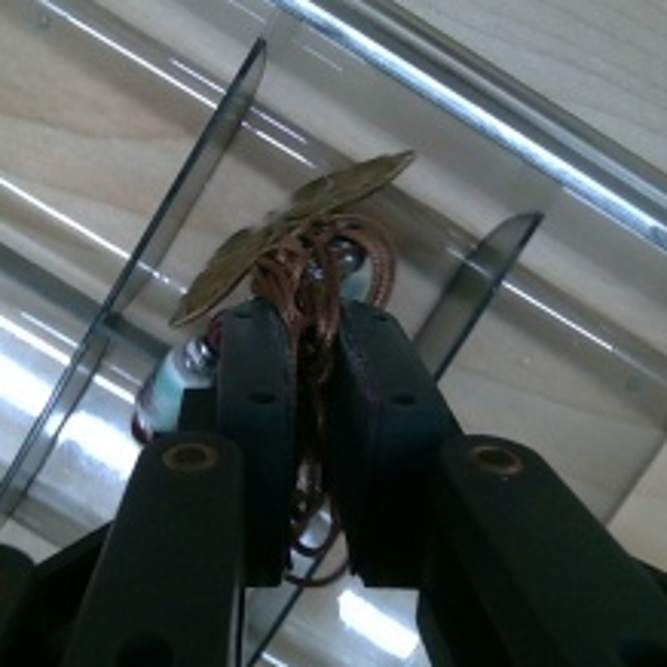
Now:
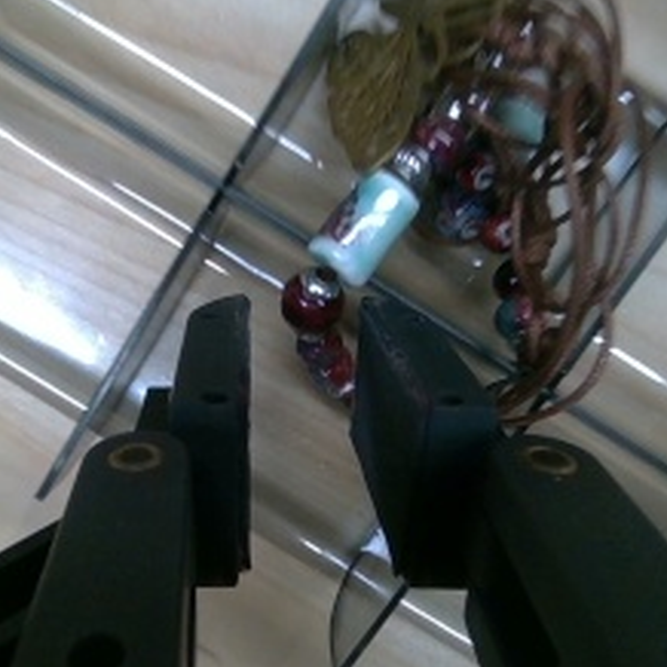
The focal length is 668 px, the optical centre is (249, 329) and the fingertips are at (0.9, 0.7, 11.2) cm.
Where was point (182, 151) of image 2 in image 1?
[70, 283]
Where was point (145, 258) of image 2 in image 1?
[42, 369]
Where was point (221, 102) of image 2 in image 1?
[103, 243]
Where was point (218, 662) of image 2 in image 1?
out of view
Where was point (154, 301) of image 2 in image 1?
[51, 403]
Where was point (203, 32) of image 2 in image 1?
[91, 179]
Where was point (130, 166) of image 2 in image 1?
[28, 293]
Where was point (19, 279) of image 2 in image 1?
out of view
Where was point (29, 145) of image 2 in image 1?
out of view
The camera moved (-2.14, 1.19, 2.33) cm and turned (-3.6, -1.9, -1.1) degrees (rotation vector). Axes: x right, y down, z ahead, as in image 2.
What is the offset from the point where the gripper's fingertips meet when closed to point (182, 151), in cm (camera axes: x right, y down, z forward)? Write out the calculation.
Match in image 1: (70, 283)
Lens distortion: small
Without the rotation = (70, 283) rotated by (3.6, 1.9, 1.1) degrees = (94, 238)
Disparity in x = 94 - 182 = -88 px
Pixels from centre = 94 - 249 = -155 px
Depth = (focal length · move right - pixels from centre · move ahead) / disparity = (668 · (-2.14) - (-155) · 2.33) / (-88) = (-1429.52 - (-361.15)) / (-88) = -1068.37 / (-88) = 12.1 cm
Right of the camera = (x - centre x) · depth / focal length = (182 - 249) · 12.1 / 668 = -1.2 cm
Down from the camera = (y - centre y) · depth / focal length = (151 - 329) · 12.1 / 668 = -3.2 cm
From the fingertips = (right, down, depth) - fingertips = (-1.2, -3.2, 12.1) - (0.9, 0.7, 11.2) = (-2.1, -3.9, 0.9) cm
Between the fingers? no
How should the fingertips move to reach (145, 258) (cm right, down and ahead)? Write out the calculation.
Match in image 1: (42, 369)
Lens distortion: small
Without the rotation = (42, 369) rotated by (3.6, 1.9, 1.1) degrees = (66, 323)
Disparity in x = 66 - 145 = -79 px
Pixels from centre = 66 - 249 = -183 px
Depth = (focal length · move right - pixels from centre · move ahead) / disparity = (668 · (-2.14) - (-183) · 2.33) / (-79) = (-1429.52 - (-426.39)) / (-79) = -1003.13 / (-79) = 12.7 cm
Right of the camera = (x - centre x) · depth / focal length = (145 - 249) · 12.7 / 668 = -2.0 cm
Down from the camera = (y - centre y) · depth / focal length = (258 - 329) · 12.7 / 668 = -1.3 cm
From the fingertips = (right, down, depth) - fingertips = (-2.0, -1.3, 12.7) - (0.9, 0.7, 11.2) = (-2.9, -2.0, 1.5) cm
Between the fingers? no
